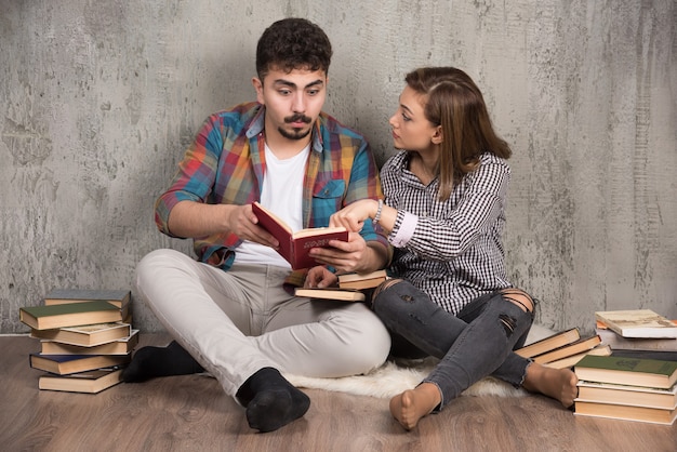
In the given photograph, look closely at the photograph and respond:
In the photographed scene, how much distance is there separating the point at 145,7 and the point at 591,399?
2.11 meters

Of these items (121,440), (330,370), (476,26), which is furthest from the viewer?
(476,26)

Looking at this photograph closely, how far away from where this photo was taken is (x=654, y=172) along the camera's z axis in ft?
10.7

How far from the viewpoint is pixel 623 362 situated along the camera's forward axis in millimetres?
2402

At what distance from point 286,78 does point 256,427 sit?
1.17 m

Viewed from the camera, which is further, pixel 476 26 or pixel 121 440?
pixel 476 26

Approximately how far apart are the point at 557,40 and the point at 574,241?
0.77 meters

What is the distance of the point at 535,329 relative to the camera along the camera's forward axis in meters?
3.25

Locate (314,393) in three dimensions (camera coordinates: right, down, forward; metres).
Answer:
(-0.07, 0.50, 2.53)

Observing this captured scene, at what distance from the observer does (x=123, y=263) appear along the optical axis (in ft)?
10.9

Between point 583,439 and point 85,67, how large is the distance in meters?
2.23

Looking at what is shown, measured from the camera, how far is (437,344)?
2537 millimetres

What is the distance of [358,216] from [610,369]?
816 mm

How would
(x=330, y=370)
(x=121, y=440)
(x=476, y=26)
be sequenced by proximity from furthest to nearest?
(x=476, y=26) → (x=330, y=370) → (x=121, y=440)

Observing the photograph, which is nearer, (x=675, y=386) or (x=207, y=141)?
(x=675, y=386)

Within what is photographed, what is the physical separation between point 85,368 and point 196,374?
34 centimetres

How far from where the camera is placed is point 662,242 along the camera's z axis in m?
3.28

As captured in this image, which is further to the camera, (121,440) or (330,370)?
(330,370)

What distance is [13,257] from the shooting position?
3.29 meters

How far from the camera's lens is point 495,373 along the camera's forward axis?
2578 millimetres

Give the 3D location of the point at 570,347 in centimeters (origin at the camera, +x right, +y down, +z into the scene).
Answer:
(72, 38, 265)

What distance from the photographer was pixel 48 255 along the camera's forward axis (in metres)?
3.29

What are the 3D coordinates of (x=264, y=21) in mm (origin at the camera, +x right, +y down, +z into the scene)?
(-281, -777, 3229)
